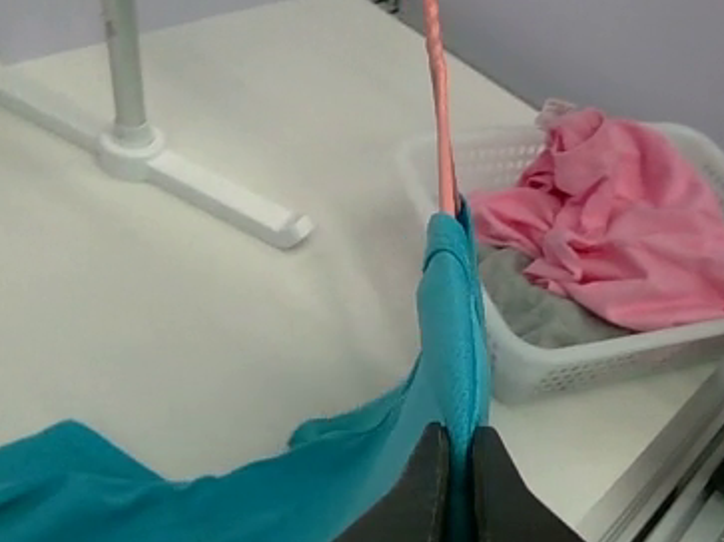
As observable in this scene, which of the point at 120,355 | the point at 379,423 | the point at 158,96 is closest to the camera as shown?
the point at 379,423

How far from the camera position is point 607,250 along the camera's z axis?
59.9 centimetres

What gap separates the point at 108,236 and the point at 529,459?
1.287ft

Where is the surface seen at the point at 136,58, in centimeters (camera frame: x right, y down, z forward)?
(-18.2, -17.3, 68.6)

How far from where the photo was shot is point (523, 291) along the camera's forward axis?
593mm

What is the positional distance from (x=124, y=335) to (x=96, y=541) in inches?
6.97

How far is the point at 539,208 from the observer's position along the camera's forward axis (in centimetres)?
66.1

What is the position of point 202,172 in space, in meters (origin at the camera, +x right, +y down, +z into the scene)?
(-0.139, -0.086, 0.731)

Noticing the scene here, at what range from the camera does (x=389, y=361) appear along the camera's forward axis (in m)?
0.63

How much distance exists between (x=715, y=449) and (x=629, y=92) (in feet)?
1.64

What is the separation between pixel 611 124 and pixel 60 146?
493mm

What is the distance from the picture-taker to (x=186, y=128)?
810mm

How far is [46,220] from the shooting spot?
689 millimetres

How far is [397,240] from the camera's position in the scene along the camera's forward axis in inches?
29.02

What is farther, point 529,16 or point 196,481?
point 529,16

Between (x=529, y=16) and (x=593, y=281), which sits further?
(x=529, y=16)

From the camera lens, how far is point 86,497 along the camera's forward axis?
485 millimetres

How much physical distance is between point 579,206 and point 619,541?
272 millimetres

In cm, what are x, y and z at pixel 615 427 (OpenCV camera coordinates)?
(20.7, 12.8, 60.9)

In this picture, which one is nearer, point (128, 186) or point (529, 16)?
point (128, 186)

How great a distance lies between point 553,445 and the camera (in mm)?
587

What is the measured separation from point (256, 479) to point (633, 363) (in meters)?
0.30

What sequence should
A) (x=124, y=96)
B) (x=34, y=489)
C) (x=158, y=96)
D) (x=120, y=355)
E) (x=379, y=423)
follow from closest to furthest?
(x=34, y=489) → (x=379, y=423) → (x=120, y=355) → (x=124, y=96) → (x=158, y=96)
